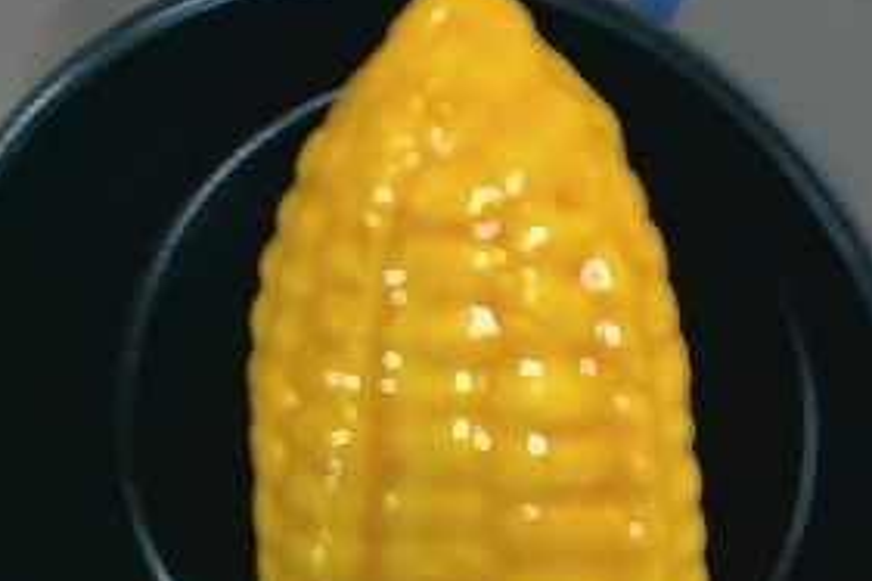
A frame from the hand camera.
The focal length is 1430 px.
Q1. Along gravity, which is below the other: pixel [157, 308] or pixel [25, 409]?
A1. Pixel [157, 308].

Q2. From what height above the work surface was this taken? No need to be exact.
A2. 0.31 m.

